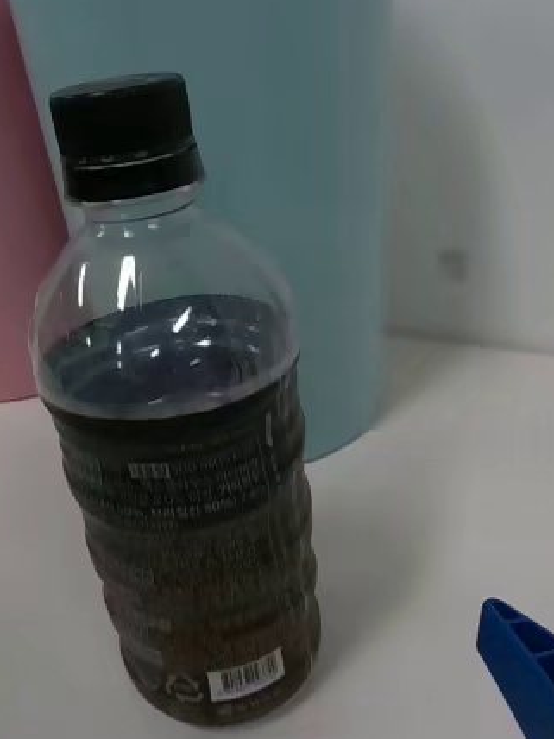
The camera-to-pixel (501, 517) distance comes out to eleven inches.
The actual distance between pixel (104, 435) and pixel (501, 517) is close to eight inches.
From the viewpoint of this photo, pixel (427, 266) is seventeen inches away.
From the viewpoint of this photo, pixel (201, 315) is six inches away.
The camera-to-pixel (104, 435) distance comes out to six inches.
